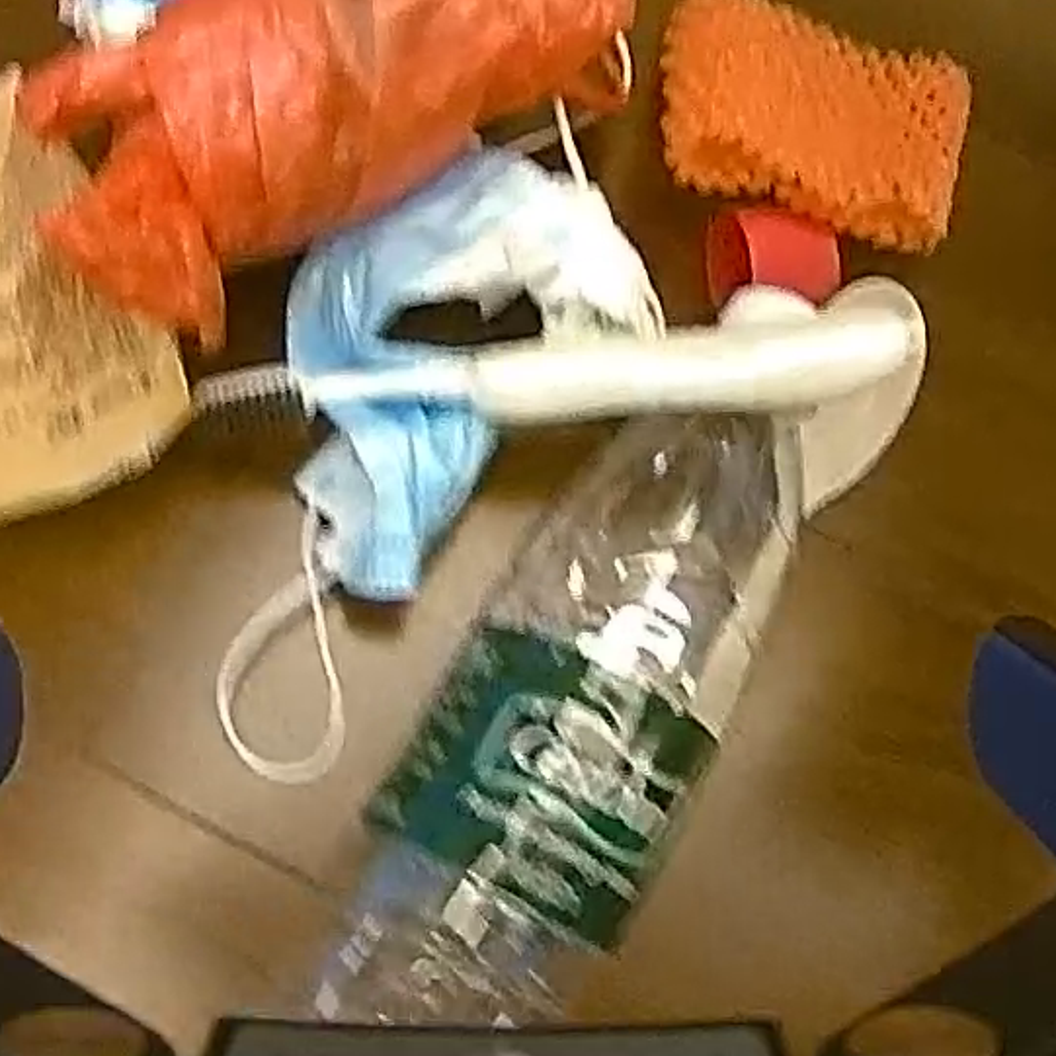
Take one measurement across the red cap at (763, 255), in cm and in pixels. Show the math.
True size ~ 3.7 cm
Endpoints: (706, 262), (839, 246)
Size in pixels = sqrt((839 - 706)**2 + (262 - 246)**2) = 134 px
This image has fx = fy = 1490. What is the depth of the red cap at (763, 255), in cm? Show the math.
Depth = focal length * true size / size in pixels = 1490 * 3.7 / 134 = 41.1 cm
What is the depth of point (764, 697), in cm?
38.0
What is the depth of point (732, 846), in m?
0.36
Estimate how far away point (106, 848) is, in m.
0.34
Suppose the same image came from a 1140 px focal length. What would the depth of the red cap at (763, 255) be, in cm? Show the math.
Depth = focal length * true size / size in pixels = 1140 * 3.7 / 134 = 31.5 cm
